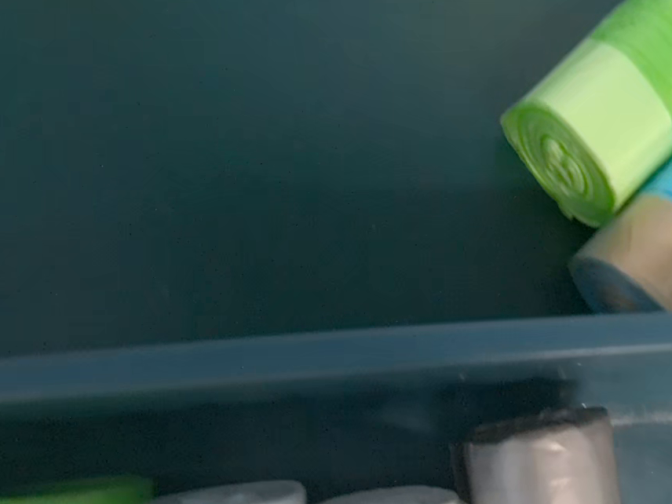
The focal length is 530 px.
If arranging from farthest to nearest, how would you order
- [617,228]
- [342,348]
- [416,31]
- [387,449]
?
[416,31] → [387,449] → [617,228] → [342,348]

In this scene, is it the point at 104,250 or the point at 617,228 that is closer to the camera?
the point at 617,228

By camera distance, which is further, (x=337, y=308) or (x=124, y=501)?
(x=337, y=308)

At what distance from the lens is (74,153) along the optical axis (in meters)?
0.205

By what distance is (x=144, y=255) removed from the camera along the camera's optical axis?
19.7 centimetres

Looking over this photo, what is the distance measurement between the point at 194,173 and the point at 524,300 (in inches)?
4.62

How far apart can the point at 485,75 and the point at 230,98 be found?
0.285 feet

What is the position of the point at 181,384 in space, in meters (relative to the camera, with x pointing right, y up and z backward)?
(-0.027, -0.024, -0.109)

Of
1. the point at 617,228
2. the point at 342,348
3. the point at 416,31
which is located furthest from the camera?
the point at 416,31

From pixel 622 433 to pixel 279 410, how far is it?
11.4cm

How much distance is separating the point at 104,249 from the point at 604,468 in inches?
6.60

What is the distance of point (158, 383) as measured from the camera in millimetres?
110

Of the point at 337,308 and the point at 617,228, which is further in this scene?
the point at 337,308

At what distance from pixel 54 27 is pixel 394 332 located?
0.167 metres

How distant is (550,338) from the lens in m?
0.098

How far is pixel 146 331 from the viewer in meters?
0.193

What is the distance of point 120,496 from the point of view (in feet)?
0.497

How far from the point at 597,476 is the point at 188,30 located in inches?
7.32

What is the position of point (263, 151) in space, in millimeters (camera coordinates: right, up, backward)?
(-21, 31, -195)

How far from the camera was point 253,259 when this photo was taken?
19.1cm

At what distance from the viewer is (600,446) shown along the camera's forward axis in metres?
0.118

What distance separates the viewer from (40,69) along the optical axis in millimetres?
211

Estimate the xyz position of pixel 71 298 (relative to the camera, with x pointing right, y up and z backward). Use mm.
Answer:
(-80, -16, -199)
